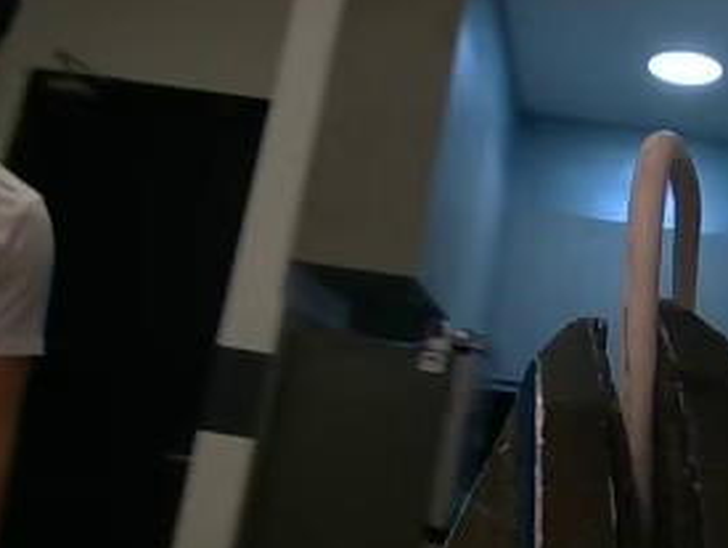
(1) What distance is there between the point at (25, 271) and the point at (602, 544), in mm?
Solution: The distance separating the point at (25, 271) and the point at (602, 544) is roughly 1420 mm.
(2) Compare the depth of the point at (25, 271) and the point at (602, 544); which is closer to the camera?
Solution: Of the point at (25, 271) and the point at (602, 544), the camera is closer to the point at (602, 544).
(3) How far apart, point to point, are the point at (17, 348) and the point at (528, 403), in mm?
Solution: The point at (528, 403) lies at a distance from the point at (17, 348) of about 1418 mm.
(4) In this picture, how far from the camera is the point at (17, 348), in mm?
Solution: The point at (17, 348) appears at a camera distance of 1434 mm.
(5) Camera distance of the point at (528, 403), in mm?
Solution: From the lens, the point at (528, 403) is about 88 mm away.
